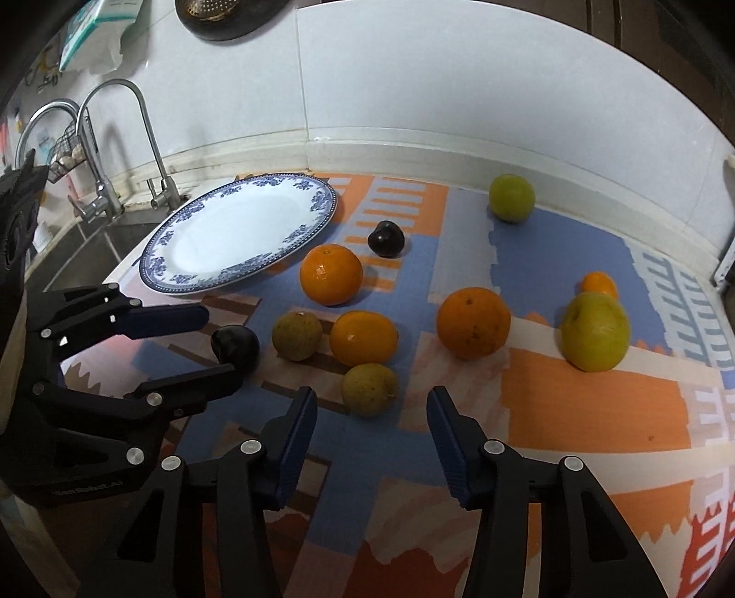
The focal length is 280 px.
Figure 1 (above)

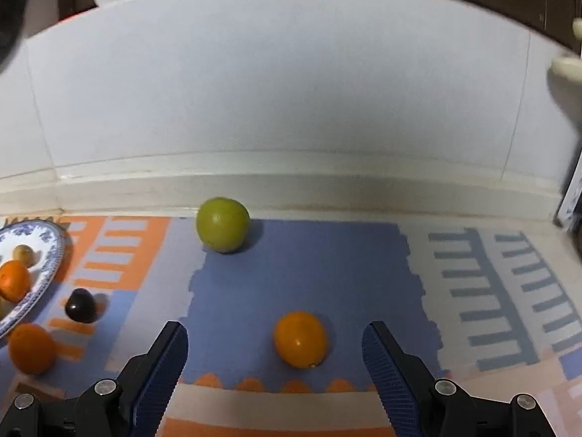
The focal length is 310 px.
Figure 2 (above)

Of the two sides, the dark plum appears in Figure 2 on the left.
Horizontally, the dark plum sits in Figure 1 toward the left.
